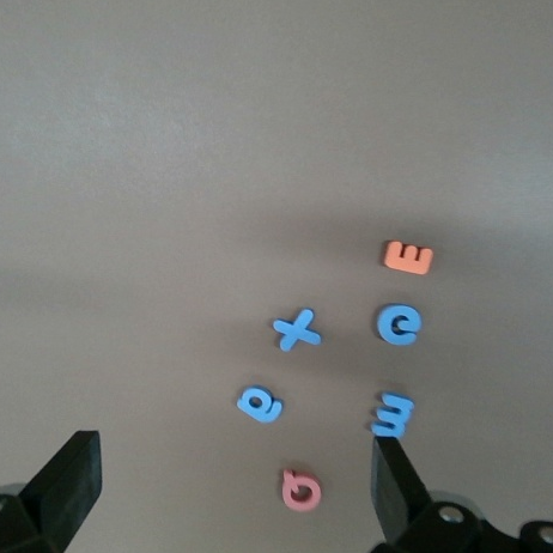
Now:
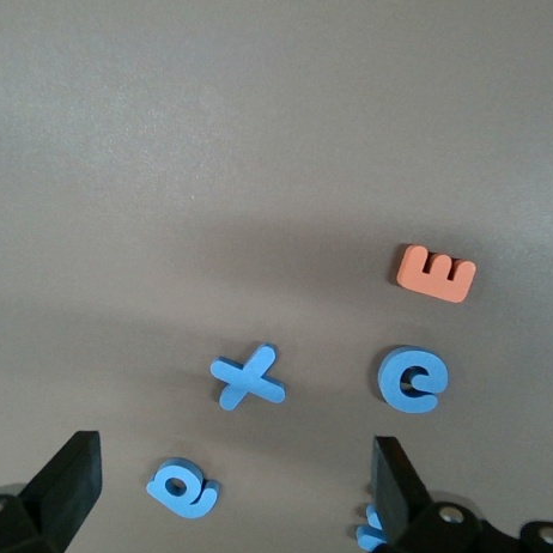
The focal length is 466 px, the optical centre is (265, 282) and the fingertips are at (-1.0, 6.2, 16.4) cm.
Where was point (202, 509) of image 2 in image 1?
[273, 415]
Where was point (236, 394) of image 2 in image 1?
[290, 340]
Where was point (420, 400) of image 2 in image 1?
[405, 336]
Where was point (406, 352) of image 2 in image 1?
[393, 307]
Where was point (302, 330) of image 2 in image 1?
[327, 297]
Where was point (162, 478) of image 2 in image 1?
[246, 397]
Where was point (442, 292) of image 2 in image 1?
[412, 268]
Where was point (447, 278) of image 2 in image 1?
[415, 259]
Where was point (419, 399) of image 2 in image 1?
[404, 336]
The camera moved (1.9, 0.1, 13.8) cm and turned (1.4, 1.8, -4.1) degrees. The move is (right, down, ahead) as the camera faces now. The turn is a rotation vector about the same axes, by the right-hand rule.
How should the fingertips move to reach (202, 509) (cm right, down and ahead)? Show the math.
Same point in image 1: (273, 415)
Lens distortion: small
With the camera's turn undone = (273, 415) rotated by (-1.4, -1.8, 4.1) degrees = (248, 427)
Shift in y = 427 - 509 = -82 px
Pixels from centre = 427 - 282 = 145 px
Depth = (focal length × move down - pixels from centre × move ahead) / shift = (466 × 0.1 - 145 × 13.8) / (-82) = (46.6 - 2001) / (-82) = -1954.4 / (-82) = 23.8 cm
Right of the camera = (x - centre x) × depth / focal length = (202 - 265) × 23.8 / 466 = -3.2 cm
Down from the camera = (y - centre y) × depth / focal length = (509 - 282) × 23.8 / 466 = 11.6 cm
From the fingertips = (right, down, depth) - fingertips = (-3.2, 11.6, 23.8) - (-1.0, 6.2, 16.4) = (-2.2, 5.4, 7.4) cm
Would closing now pinch that exact spot? no
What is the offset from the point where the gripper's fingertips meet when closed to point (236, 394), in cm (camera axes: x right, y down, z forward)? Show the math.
Same point in image 1: (290, 340)
Lens distortion: small
With the camera's turn undone = (290, 340) rotated by (-1.4, -1.8, 4.1) degrees = (271, 353)
Shift in y = 353 - 394 = -41 px
Pixels from centre = 353 - 282 = 71 px
Depth = (focal length × move down - pixels from centre × move ahead) / shift = (466 × 0.1 - 71 × 13.8) / (-41) = (46.6 - 979.8) / (-41) = -933.2 / (-41) = 22.8 cm
Right of the camera = (x - centre x) × depth / focal length = (236 - 265) × 22.8 / 466 = -1.4 cm
Down from the camera = (y - centre y) × depth / focal length = (394 - 282) × 22.8 / 466 = 5.5 cm
From the fingertips = (right, down, depth) - fingertips = (-1.4, 5.5, 22.8) - (-1.0, 6.2, 16.4) = (-0.4, -0.7, 6.4) cm
Would closing now pinch that exact spot? no
